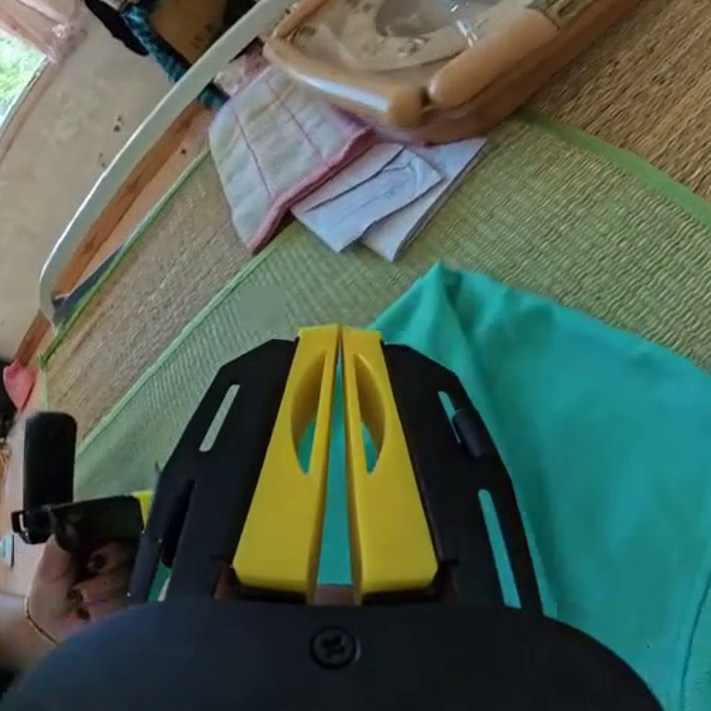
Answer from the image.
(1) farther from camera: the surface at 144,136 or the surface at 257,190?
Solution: surface at 144,136
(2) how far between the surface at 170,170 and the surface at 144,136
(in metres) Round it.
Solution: 2.2
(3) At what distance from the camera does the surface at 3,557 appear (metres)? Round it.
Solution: 2.1
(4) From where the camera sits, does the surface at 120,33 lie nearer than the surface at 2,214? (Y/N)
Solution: Y
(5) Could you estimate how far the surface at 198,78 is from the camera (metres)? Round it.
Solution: 0.5
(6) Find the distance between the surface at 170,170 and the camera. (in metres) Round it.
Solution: 2.3
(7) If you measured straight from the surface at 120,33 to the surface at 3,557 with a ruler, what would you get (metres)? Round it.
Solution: 3.8
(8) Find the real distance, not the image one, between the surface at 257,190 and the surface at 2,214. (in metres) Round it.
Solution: 3.2
